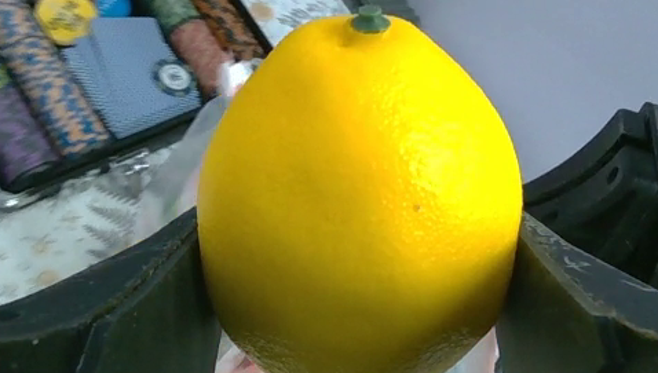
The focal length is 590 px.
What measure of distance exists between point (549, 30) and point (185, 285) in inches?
28.14

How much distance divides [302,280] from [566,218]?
0.164 meters

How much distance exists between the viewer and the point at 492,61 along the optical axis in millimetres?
793

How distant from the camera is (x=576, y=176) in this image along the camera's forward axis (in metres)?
0.242

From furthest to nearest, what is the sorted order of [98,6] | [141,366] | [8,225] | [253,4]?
1. [253,4]
2. [98,6]
3. [8,225]
4. [141,366]

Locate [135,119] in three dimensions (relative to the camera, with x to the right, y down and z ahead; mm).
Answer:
(-166, -59, 519)

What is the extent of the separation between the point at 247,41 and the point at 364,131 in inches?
20.75

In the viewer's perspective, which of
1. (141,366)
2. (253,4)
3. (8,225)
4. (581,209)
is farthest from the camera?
(253,4)

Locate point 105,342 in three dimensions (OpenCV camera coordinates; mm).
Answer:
(-28, 19, 78)

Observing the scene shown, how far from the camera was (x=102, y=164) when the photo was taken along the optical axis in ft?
1.577

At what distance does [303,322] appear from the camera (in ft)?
0.341

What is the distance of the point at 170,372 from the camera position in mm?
102

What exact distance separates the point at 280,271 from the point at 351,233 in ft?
0.047

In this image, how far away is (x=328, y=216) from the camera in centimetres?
9.8

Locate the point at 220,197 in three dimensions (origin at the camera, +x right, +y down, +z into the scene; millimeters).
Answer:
(-19, 2, 108)

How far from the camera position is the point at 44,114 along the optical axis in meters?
0.470

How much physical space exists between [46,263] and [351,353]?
42.5cm

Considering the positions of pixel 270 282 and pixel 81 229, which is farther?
pixel 81 229

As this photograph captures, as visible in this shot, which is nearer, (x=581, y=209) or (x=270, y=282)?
(x=270, y=282)

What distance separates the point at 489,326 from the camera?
0.382 feet

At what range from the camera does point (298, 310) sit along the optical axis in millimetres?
103

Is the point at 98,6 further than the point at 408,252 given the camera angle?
Yes

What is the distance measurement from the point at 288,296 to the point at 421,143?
0.034 meters
